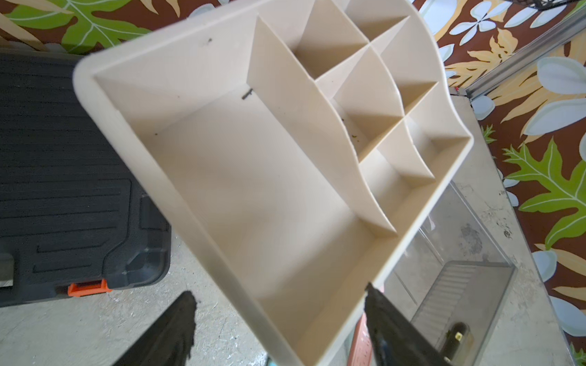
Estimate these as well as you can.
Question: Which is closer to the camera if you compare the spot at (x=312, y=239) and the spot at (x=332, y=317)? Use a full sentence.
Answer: Between the spot at (x=332, y=317) and the spot at (x=312, y=239), the nearer to the camera turns out to be the spot at (x=332, y=317).

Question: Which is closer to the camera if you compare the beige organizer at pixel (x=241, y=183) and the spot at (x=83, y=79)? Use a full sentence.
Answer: Between the spot at (x=83, y=79) and the beige organizer at pixel (x=241, y=183), the nearer to the camera turns out to be the spot at (x=83, y=79).

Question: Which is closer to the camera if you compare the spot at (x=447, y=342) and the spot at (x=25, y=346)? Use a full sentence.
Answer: Between the spot at (x=25, y=346) and the spot at (x=447, y=342), the nearer to the camera turns out to be the spot at (x=447, y=342).

